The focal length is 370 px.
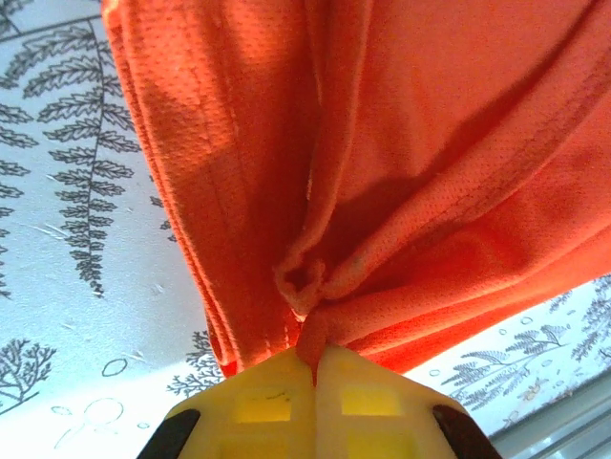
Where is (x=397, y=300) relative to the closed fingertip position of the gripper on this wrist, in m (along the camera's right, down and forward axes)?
(0.022, -0.015, 0.008)

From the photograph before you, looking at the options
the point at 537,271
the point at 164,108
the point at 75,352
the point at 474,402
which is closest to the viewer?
the point at 164,108

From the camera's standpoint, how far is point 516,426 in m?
0.186

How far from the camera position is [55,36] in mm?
67

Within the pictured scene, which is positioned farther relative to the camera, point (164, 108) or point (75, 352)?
point (75, 352)

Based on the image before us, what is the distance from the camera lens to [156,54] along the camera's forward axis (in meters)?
0.064

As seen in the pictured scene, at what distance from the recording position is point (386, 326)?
0.101 meters

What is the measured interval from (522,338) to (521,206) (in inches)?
2.88

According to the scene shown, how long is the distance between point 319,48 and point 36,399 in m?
0.106

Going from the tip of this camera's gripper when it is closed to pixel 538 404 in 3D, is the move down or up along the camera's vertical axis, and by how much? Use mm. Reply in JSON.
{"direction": "down", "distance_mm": 54}

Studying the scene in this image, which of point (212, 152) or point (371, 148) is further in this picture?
point (371, 148)

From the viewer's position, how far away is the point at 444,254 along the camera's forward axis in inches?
4.35

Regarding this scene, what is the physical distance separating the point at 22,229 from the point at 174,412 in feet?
0.161

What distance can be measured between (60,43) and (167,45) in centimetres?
2.2

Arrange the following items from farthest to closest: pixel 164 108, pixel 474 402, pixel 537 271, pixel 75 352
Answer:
1. pixel 474 402
2. pixel 537 271
3. pixel 75 352
4. pixel 164 108

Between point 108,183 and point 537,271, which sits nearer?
point 108,183

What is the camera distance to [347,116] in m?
0.088

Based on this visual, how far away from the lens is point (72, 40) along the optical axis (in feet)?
0.225

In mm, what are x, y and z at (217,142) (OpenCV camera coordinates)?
(-18, -17, 74)

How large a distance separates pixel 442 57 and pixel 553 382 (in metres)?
0.172

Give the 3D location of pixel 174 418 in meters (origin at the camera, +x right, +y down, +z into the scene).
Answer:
(-0.022, 0.031, 0.061)

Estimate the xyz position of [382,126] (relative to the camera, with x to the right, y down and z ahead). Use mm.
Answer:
(19, -27, 97)

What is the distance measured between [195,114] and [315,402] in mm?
57

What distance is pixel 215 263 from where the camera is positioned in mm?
82

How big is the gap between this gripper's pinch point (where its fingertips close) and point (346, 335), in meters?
0.011

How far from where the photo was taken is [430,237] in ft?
0.360

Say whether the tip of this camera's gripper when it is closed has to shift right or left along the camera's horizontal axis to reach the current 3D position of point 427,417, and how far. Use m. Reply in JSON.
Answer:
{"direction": "right", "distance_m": 0.017}
